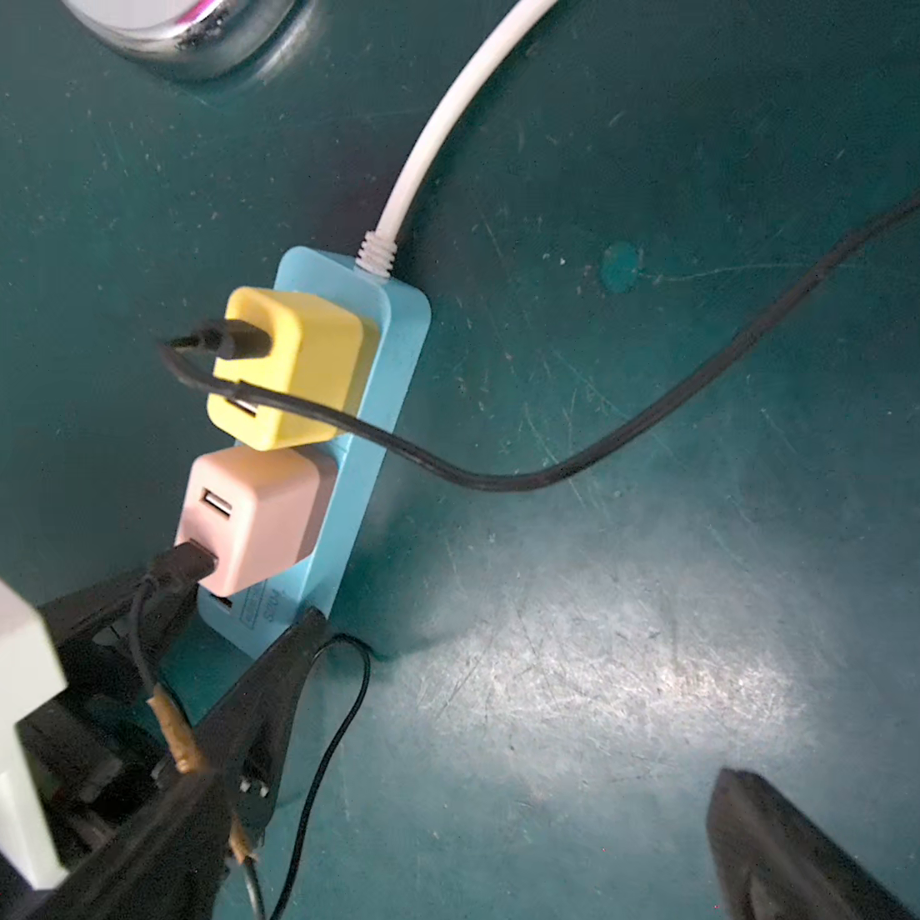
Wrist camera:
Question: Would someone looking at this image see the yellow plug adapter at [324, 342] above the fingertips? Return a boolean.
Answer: true

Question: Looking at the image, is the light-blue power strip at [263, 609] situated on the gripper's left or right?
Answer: left

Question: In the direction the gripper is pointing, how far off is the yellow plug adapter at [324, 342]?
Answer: 4.6 inches

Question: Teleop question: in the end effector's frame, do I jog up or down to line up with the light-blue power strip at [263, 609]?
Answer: down

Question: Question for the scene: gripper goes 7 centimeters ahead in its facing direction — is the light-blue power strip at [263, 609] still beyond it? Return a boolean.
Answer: true

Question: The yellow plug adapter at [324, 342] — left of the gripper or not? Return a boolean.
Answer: true

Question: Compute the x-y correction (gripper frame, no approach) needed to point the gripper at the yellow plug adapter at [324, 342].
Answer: left by 1.6 inches, up by 1.9 inches

